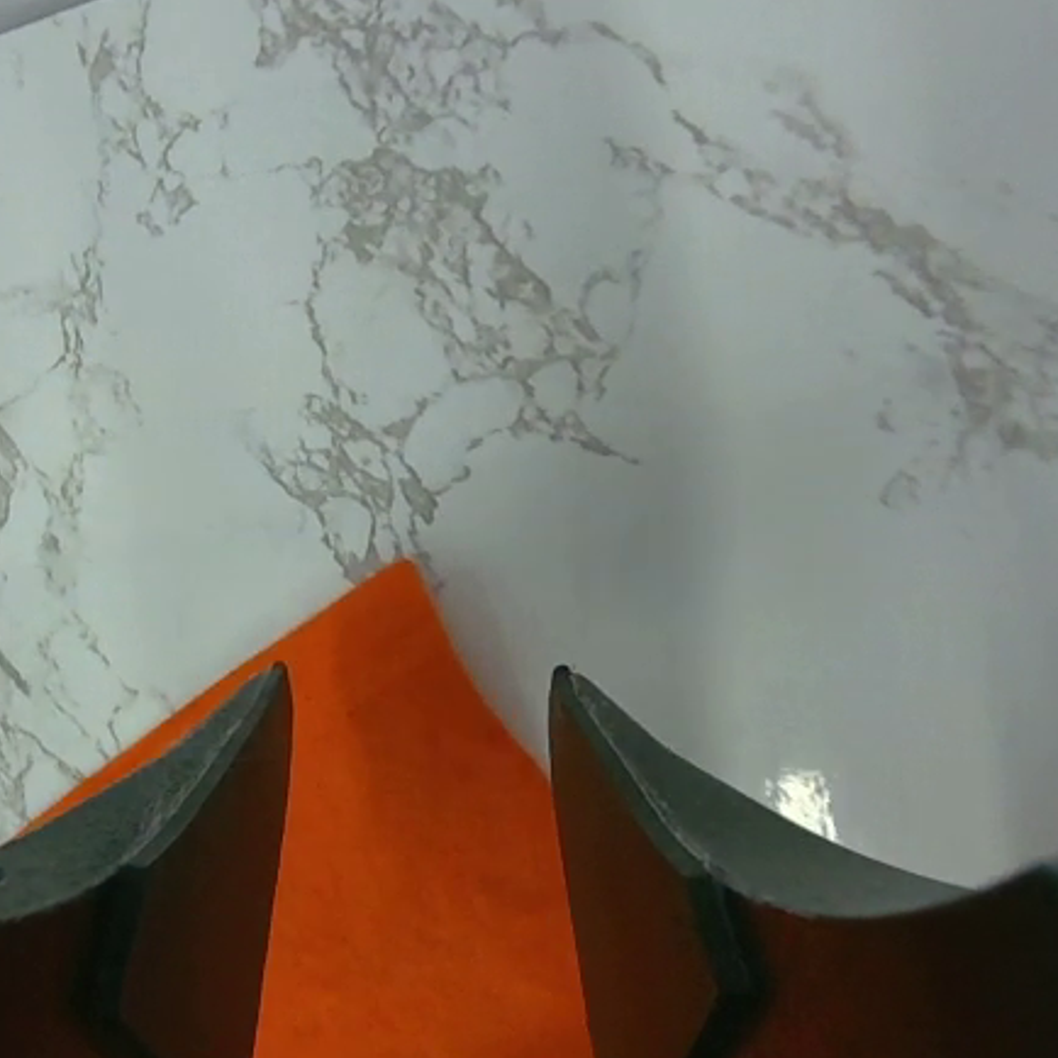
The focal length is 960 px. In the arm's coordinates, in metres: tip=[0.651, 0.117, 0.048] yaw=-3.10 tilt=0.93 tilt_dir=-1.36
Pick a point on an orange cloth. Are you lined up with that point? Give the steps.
Orange cloth: at (420, 1003)
Spot straight below the gripper: (447, 686)
Gap right in the picture ≈ -0.005 m
Gap up in the picture ≈ -0.059 m
Picture right, in the arm's axes = (cos(yaw), sin(yaw)) = (cos(-3.10), sin(-3.10)) = (-0.999, -0.042)
Picture up, in the arm's axes = (-sin(yaw), cos(yaw)) = (0.042, -0.999)
Move = gap right * picture right + gap up * picture up = -0.005 * (-0.999, -0.042) + (-0.059) * (0.042, -0.999) = (0.003, 0.059) m
New position = tip + move = (0.651, 0.117) + (0.003, 0.059) = (0.654, 0.176) m
Distance to move = sqrt(0.003^2 + 0.059^2) = 0.059 m
Lined up (within 0.02 m)? 0.059 >= 0.02, so no
